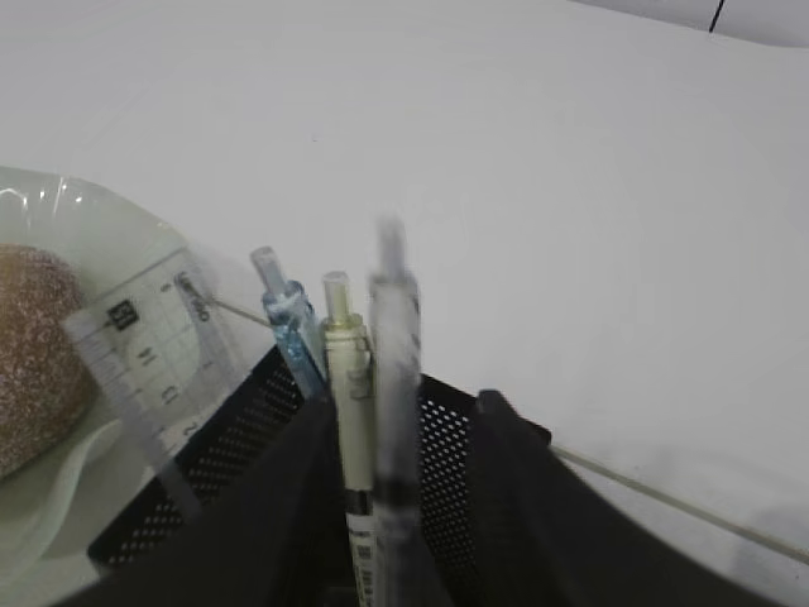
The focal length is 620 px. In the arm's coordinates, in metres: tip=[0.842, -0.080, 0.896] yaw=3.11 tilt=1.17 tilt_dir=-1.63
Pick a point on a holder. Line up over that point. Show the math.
Holder: at (445, 436)
Going straight down, the gripper lands at: (372, 605)
Offset right in the picture ~ 0.015 m
Offset up in the picture ~ 0.014 m
Picture right, in the arm's axes = (cos(yaw), sin(yaw)) = (cos(3.11), sin(3.11)) = (-1.000, 0.032)
Picture up, in the arm's axes = (-sin(yaw), cos(yaw)) = (-0.032, -1.000)
Move = offset right * picture right + offset up * picture up = 0.015 * (-1.000, 0.032) + 0.014 * (-0.032, -1.000) = (-0.015, -0.014) m
New position = tip + move = (0.842, -0.080) + (-0.015, -0.014) = (0.827, -0.094) m
Distance to move = sqrt((-0.015)**2 + (-0.014)**2) = 0.021 m
Already lined up (within 0.02 m)? 0.021 >= 0.02, so no
